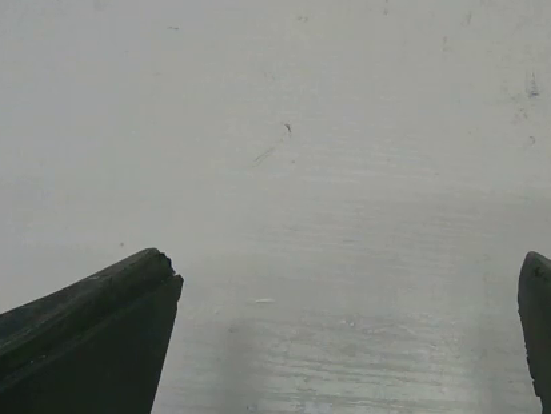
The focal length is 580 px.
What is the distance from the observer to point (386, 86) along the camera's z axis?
228 millimetres

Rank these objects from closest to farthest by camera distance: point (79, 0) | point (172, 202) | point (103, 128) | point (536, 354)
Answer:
1. point (536, 354)
2. point (172, 202)
3. point (103, 128)
4. point (79, 0)

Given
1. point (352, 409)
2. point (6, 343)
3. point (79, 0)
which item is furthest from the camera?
point (79, 0)

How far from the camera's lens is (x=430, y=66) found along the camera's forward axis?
0.751ft

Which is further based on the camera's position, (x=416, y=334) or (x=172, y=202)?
(x=172, y=202)

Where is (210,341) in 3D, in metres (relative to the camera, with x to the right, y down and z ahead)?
(-0.020, 0.044, 0.194)

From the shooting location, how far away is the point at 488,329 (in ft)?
0.587

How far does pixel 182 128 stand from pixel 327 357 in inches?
4.23

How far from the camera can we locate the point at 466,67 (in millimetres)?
226

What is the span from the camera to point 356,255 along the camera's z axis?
198 mm

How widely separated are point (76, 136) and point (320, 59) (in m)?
0.102

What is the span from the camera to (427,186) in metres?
0.205

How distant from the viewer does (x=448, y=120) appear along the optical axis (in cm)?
21.6

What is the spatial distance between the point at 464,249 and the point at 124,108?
0.146 m

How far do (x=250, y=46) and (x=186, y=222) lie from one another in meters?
0.084

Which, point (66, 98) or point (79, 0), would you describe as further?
point (79, 0)

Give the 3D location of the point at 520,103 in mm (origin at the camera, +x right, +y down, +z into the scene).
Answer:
(96, -40, 214)

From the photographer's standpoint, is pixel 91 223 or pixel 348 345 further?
pixel 91 223

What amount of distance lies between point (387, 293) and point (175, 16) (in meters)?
0.158

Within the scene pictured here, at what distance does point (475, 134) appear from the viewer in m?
0.211

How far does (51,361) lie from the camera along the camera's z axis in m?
0.094

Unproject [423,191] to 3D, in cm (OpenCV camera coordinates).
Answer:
(5.4, -0.6, 20.5)

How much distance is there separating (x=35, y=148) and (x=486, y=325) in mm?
183
